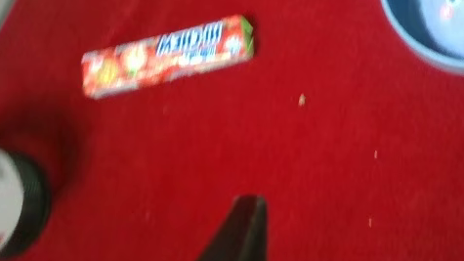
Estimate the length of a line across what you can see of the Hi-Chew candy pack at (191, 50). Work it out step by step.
True span ~ 13.7 cm
Opposite edges: (83, 78), (251, 35)
Span in the image = sqrt((251 - 83)**2 + (78 - 35)**2) = 173 px
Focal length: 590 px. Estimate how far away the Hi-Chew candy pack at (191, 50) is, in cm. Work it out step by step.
Depth = focal length * true span / span in the image = 590 * 13.7 / 173 = 46.7 cm
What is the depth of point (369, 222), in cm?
38.9
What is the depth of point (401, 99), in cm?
40.7
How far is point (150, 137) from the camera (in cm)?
43.1
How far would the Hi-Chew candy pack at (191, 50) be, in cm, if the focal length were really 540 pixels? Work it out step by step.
Depth = focal length * true span / span in the image = 540 * 13.7 / 173 = 42.8 cm
